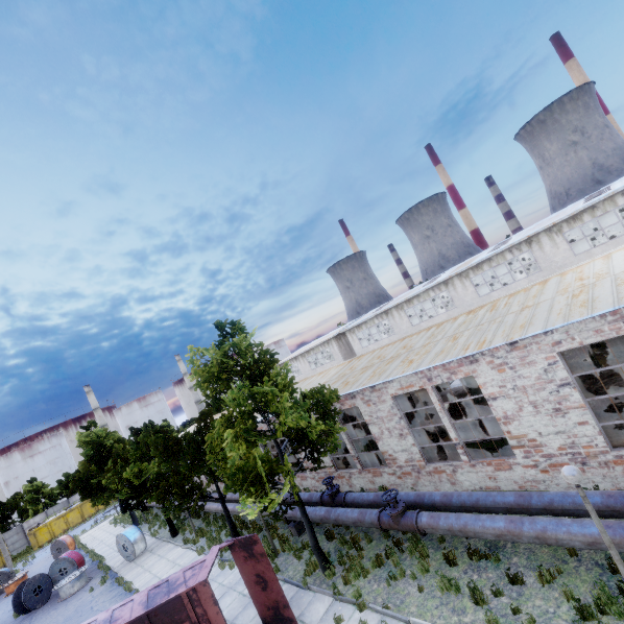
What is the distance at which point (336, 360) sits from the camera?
4673 cm

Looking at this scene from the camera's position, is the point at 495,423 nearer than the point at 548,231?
Yes

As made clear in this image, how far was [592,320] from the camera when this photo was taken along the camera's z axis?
8.76 m

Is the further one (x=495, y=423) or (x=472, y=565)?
(x=495, y=423)

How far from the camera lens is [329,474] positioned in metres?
18.1

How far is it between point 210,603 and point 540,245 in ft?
104

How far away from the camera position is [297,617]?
10.6 meters

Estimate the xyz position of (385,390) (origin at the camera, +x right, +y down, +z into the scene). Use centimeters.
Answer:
(315, 339, 1404)

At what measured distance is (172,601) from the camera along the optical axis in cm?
908

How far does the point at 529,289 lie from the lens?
1412 centimetres

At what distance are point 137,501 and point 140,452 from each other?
3.21 metres

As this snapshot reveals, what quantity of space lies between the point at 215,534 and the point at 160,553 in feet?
17.1

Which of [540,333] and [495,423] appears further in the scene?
[495,423]

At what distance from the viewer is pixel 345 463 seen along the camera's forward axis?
21.0 metres

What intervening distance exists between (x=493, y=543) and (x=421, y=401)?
7.31 metres

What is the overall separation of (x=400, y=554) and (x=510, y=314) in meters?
9.40

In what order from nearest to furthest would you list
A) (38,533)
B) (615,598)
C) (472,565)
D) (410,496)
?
(615,598), (472,565), (410,496), (38,533)

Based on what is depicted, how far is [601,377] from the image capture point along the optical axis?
1577cm

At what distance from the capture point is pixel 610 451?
916 cm

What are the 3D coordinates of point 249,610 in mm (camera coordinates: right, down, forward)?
(-2253, 10967, 12006)

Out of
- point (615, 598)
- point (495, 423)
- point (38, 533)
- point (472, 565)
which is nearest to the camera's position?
point (615, 598)

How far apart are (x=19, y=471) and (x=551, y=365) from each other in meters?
102

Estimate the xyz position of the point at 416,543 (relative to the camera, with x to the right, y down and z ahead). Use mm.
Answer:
(3578, 7883, 11059)
